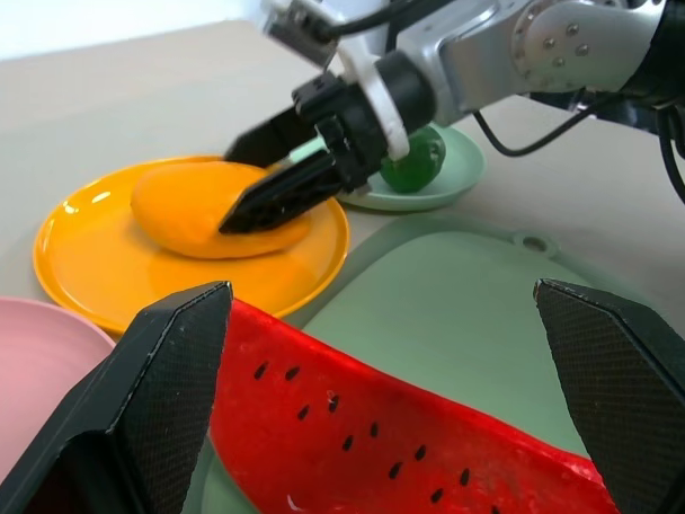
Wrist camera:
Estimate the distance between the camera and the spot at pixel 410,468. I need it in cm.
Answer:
14.1 cm
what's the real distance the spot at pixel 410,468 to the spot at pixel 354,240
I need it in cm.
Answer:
19.5 cm
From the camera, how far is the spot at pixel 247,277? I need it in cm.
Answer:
27.4 cm
